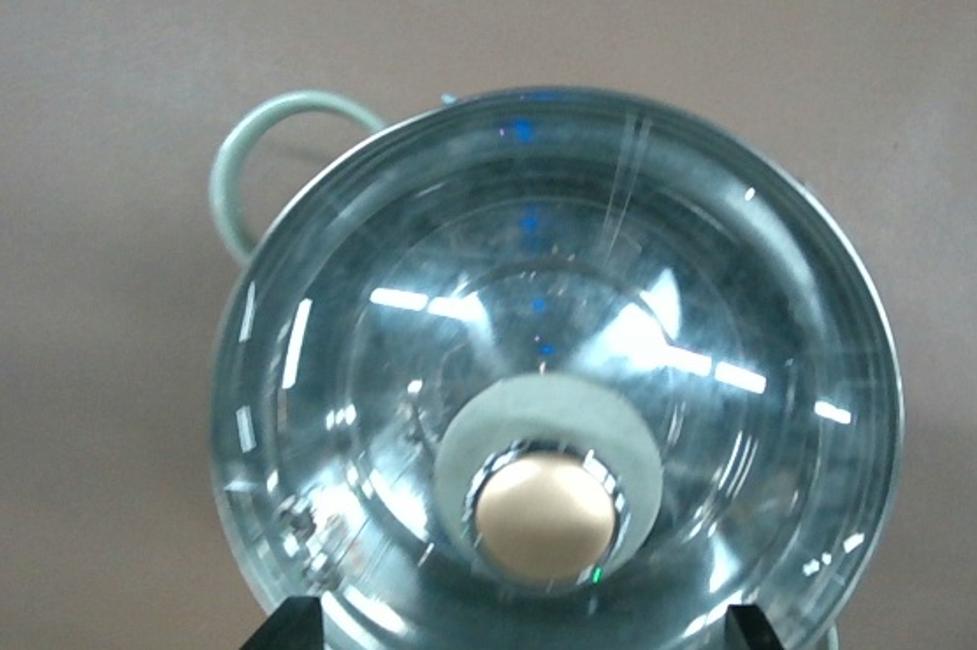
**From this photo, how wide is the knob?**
1.4 in

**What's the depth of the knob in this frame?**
7.1 in

